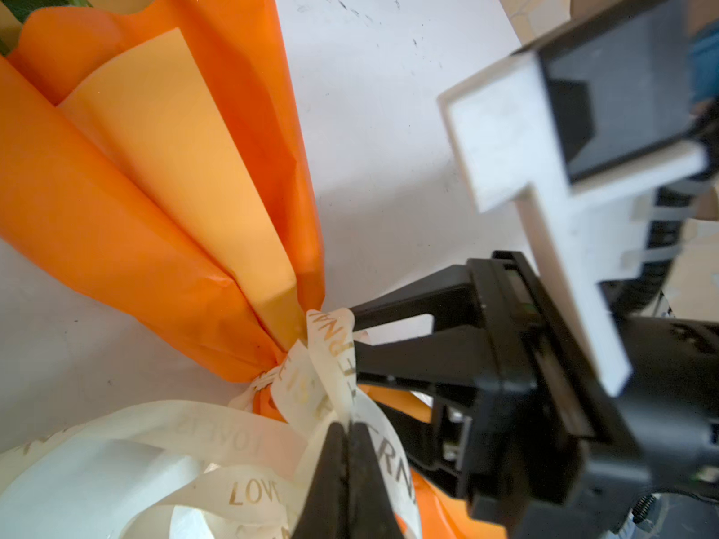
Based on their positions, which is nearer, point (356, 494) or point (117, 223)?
point (356, 494)

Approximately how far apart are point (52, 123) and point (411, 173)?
255 millimetres

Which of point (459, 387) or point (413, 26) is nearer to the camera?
point (459, 387)

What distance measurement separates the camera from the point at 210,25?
0.476ft

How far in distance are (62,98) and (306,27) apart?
22.3 centimetres

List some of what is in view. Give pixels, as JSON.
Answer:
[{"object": "cream ribbon", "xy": [320, 368]}]

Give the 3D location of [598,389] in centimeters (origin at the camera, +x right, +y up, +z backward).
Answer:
(7.3, -3.4, -9.4)

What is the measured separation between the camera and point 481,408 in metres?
0.105

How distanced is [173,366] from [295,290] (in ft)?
0.269

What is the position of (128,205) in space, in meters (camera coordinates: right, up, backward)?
(-0.100, 0.026, -0.126)

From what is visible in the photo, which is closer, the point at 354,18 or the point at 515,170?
the point at 515,170

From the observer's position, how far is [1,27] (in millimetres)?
156

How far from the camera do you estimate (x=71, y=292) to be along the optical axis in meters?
0.153

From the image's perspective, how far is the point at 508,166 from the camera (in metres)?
0.080

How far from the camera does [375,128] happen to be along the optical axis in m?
0.288

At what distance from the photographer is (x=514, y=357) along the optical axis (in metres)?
0.104

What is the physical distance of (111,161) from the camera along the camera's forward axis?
12.1 centimetres

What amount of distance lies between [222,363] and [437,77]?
0.360 metres
